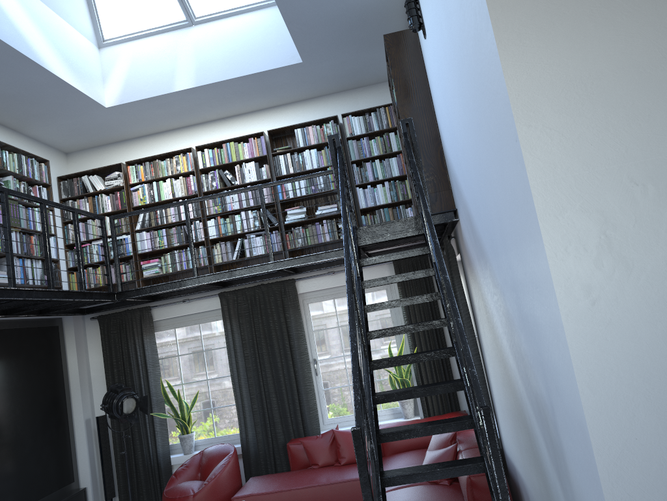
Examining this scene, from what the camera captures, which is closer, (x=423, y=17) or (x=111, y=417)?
(x=423, y=17)

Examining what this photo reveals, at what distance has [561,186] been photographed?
6.83 ft

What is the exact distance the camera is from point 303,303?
693cm

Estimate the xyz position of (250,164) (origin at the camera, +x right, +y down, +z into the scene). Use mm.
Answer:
(-985, -741, 6843)

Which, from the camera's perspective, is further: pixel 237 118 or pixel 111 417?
pixel 237 118

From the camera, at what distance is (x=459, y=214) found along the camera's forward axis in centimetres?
456

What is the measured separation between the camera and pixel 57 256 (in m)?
6.35

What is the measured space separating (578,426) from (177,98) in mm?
5503

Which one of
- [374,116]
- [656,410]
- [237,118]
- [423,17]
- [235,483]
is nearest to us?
[656,410]

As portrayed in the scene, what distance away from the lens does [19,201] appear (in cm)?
588

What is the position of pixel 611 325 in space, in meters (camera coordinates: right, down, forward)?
(0.96, 0.34, 2.00)

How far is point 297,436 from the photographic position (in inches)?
257

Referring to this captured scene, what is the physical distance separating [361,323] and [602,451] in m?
1.96

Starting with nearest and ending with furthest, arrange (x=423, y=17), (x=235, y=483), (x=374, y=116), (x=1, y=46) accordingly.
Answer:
(x=423, y=17) < (x=1, y=46) < (x=235, y=483) < (x=374, y=116)

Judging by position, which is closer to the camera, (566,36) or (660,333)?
(660,333)

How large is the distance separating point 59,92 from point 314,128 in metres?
2.73

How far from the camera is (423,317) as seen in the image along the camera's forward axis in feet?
21.3

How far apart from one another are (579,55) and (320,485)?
15.3 ft

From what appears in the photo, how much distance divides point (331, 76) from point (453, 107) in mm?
3134

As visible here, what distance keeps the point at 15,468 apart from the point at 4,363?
1.03m

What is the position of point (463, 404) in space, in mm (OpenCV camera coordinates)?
(1444, 1961, 6412)

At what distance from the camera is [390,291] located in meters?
6.80

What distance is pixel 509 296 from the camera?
9.82 ft
